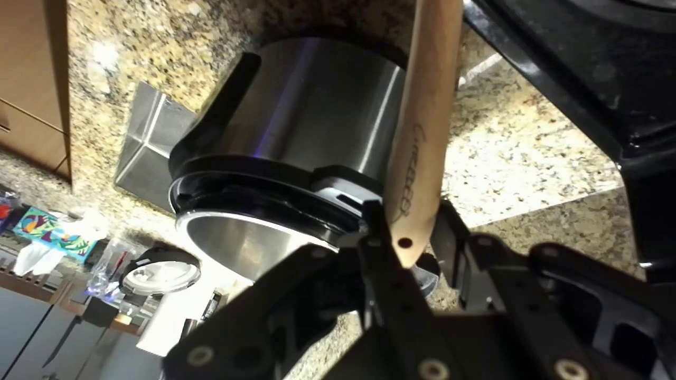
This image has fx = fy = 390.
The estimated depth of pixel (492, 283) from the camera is 3.9 in.
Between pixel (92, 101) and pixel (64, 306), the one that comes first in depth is pixel (92, 101).
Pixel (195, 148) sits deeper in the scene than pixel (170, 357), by 8.8 in.
